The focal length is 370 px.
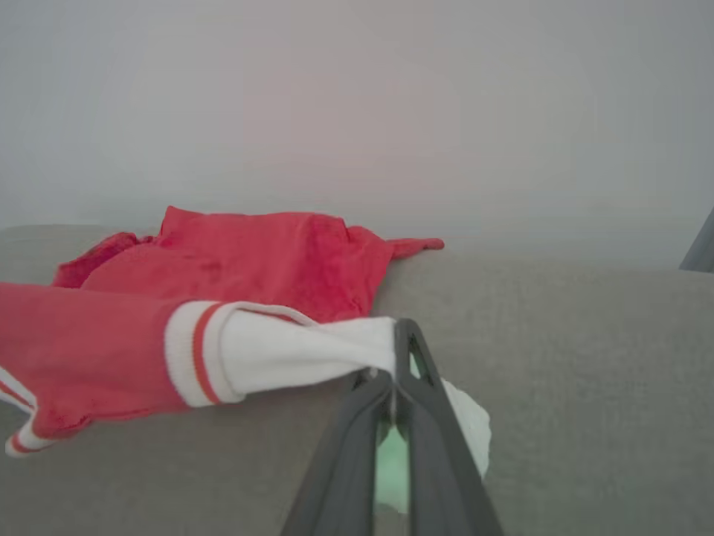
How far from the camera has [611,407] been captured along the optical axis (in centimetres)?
20.2

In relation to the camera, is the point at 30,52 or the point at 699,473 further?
the point at 30,52

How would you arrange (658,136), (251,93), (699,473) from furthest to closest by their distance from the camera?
1. (251,93)
2. (658,136)
3. (699,473)

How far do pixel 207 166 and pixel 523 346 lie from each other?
18.28 inches

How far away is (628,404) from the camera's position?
0.201m

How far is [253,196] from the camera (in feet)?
1.761

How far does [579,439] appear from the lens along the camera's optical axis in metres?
0.194

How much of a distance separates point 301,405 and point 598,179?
37.7cm

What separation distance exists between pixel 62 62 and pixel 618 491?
2.216ft

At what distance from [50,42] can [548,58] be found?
55.5cm

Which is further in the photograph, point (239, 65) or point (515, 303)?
point (239, 65)

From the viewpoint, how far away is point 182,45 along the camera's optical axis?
1.322ft

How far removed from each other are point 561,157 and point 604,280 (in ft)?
0.550

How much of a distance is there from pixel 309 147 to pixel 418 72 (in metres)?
0.160

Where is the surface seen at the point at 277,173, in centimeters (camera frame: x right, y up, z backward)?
(-10.4, 12.5, -49.6)

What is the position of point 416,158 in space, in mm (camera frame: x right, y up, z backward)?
(69, 127, -424)

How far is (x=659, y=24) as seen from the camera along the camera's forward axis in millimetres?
272

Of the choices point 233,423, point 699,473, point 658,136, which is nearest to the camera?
point 699,473

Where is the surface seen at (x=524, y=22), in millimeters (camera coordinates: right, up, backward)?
(143, 211, -300)

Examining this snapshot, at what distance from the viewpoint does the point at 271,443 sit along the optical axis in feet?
0.737

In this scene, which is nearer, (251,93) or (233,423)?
(233,423)

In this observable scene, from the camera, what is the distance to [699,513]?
160mm

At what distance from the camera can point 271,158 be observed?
48.1cm
